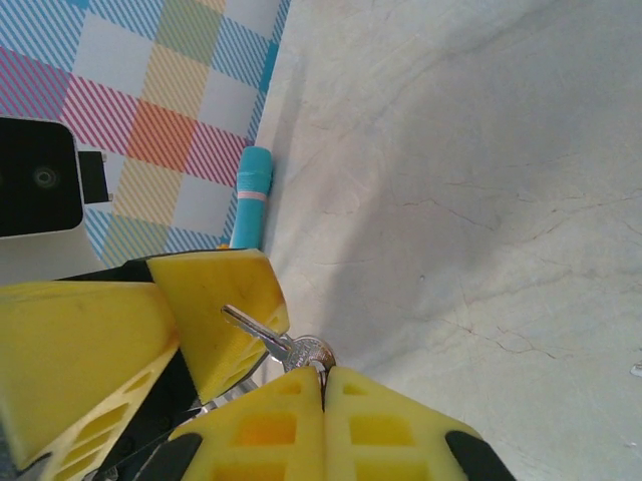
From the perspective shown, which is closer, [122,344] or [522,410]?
[122,344]

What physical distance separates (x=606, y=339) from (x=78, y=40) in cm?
65.8

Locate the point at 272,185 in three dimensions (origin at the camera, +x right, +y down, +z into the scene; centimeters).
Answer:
(-5.9, -7.5, 52.7)

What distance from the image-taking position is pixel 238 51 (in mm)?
650

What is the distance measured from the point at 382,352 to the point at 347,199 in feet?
0.495

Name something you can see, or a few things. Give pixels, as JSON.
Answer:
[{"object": "key", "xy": [286, 348]}]

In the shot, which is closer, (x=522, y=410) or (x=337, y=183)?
(x=522, y=410)

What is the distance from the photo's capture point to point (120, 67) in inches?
22.02

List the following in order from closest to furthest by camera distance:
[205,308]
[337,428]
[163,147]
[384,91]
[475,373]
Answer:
[337,428], [205,308], [475,373], [384,91], [163,147]

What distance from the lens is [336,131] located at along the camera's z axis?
0.426 metres

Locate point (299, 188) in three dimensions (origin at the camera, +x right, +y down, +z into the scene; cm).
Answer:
(-2.0, -6.3, 46.8)

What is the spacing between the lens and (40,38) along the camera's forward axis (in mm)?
506

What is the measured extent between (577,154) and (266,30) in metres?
0.596

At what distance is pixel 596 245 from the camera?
204 mm

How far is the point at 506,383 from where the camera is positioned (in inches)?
8.99

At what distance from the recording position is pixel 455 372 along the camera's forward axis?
0.256 m

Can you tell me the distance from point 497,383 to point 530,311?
4.8 cm

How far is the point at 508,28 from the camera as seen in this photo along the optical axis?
0.274 metres
